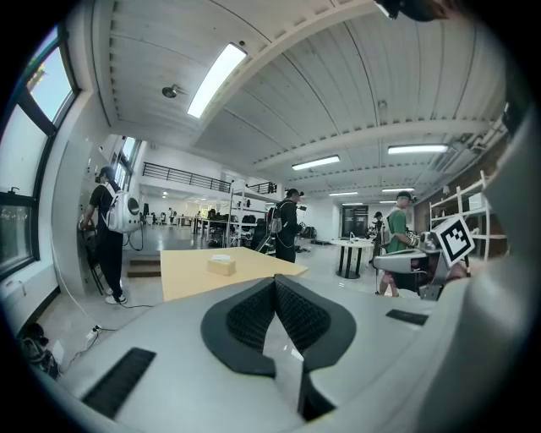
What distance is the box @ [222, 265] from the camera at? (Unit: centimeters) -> 75.9
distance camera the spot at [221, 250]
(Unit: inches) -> 52.7
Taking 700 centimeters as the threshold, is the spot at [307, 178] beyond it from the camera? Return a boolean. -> False
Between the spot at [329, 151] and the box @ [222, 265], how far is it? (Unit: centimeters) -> 282.6
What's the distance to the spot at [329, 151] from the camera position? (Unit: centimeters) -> 242.6
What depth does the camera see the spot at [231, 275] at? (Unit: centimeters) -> 77.9
